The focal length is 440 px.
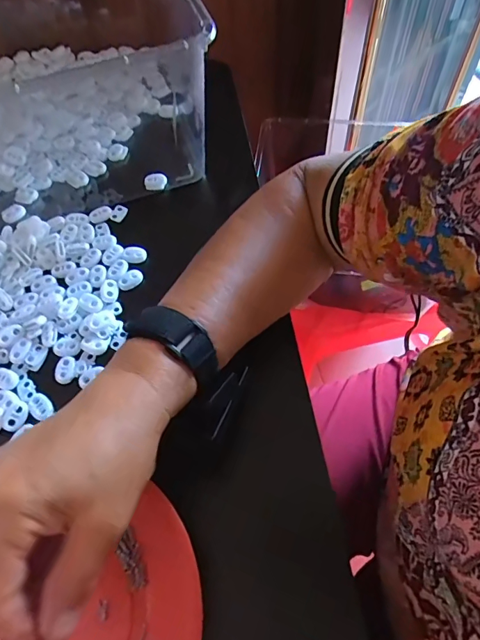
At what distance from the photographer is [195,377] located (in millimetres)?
260

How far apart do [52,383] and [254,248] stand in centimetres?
19.0

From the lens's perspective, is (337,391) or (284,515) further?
(337,391)

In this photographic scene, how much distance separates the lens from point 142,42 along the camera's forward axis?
1.778 ft

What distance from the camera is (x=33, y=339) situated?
0.359m

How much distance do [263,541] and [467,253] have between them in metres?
0.274

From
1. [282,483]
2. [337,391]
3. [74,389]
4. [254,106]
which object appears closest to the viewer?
[74,389]

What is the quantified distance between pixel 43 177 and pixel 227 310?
295 mm

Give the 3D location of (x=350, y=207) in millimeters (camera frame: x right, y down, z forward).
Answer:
(69, -70, 272)

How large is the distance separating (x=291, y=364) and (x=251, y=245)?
121 millimetres

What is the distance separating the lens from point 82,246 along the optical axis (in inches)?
15.90

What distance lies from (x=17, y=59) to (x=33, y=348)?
37.0 cm

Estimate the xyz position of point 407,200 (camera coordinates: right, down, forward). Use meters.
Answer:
(0.093, -0.066, 0.242)

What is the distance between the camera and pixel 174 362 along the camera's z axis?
0.816 feet

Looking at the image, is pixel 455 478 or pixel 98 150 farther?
pixel 98 150

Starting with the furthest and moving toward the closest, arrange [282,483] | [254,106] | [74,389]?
[254,106], [282,483], [74,389]

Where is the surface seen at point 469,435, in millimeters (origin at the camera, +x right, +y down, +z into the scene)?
(121, 61, 231)

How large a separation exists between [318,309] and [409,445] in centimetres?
39.4

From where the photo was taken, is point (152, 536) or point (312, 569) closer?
point (152, 536)

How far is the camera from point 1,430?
0.325 metres

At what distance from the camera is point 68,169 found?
17.90 inches

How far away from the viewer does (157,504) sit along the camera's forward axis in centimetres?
27.9

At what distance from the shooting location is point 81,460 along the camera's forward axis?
0.206m
